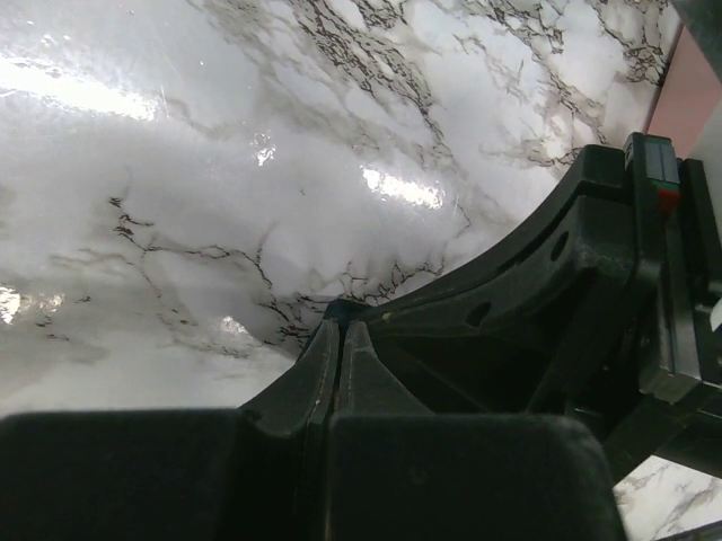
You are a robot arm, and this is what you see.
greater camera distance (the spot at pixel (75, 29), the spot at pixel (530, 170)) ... the spot at pixel (530, 170)
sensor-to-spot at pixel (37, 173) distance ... 13.5 centimetres
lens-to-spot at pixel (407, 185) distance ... 20.2 centimetres
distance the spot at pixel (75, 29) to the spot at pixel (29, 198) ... 5.3 centimetres
